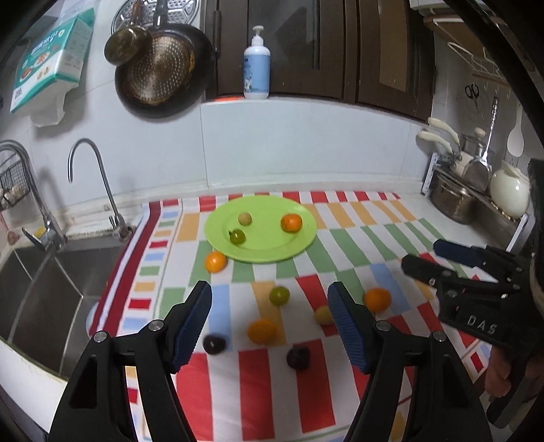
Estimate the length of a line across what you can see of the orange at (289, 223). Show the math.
Actual size ≈ 4.2 cm
Edge pixels: (280, 223), (302, 223)
Size in pixels = 302 − 280 = 22 px
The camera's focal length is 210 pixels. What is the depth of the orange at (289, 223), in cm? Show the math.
Depth = focal length × actual size ÷ size in pixels = 210 × 4.2 ÷ 22 = 40.1 cm
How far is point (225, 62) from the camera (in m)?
0.371
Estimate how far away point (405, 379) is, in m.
0.171
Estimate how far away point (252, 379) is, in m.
0.194
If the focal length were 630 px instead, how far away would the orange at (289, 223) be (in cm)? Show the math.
Depth = focal length × actual size ÷ size in pixels = 630 × 4.2 ÷ 22 = 120.3 cm
